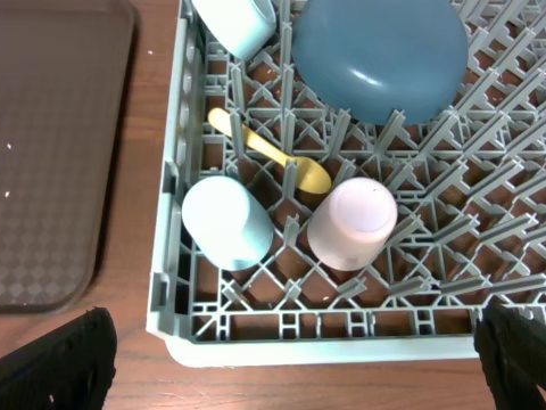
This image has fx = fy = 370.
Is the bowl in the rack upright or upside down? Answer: Upside down.
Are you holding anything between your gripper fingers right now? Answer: No, nothing is held.
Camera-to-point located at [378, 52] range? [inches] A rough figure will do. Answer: 14 inches
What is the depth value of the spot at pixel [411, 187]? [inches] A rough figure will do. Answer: 16 inches
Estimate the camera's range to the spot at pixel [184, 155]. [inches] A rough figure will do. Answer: 14 inches
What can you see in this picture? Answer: A pale dish rack on a wooden surface holds a blue bowl, a few pastel cups and a yellow spoon, with a brown tray to its left and two dark gripper fingers at the bottom edges.
